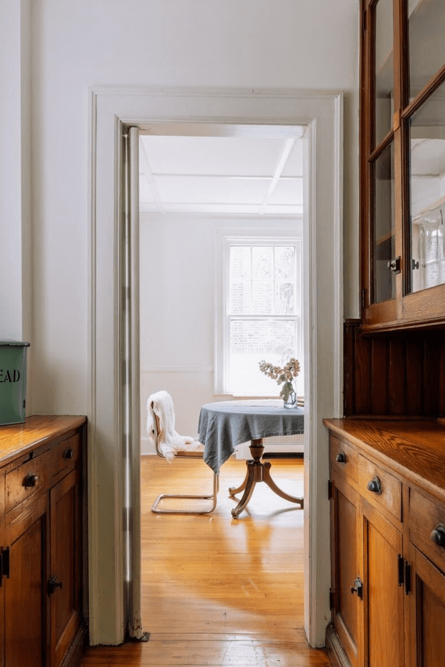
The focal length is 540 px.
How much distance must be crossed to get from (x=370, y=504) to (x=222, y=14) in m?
2.00

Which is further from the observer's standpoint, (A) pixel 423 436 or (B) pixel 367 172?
(B) pixel 367 172

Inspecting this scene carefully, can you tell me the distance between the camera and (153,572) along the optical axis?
2.84m

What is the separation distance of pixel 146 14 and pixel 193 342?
4002mm

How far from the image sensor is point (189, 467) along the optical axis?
208 inches

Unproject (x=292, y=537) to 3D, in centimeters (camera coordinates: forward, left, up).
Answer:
(335, -44, -129)

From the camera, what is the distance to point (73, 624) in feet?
6.52

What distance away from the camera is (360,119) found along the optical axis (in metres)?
2.25

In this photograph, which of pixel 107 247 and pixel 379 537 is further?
pixel 107 247

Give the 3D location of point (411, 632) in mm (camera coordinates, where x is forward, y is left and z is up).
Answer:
(1234, -444, -700)

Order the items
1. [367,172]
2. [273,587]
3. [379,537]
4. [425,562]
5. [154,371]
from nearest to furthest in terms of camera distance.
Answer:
[425,562], [379,537], [367,172], [273,587], [154,371]

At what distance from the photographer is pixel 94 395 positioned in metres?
2.18

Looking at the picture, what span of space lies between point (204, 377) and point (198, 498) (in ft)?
6.61

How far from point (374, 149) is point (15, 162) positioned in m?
1.39

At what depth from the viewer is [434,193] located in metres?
1.53

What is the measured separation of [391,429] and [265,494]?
271cm

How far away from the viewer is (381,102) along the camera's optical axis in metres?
2.03

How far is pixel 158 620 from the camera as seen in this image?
92.3 inches

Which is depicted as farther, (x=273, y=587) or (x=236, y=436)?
(x=236, y=436)

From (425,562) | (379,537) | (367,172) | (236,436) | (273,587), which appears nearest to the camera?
(425,562)

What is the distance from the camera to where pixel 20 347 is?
6.52 feet

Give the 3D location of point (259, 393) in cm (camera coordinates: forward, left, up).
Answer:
(601, -41, -68)

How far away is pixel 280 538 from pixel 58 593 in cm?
183
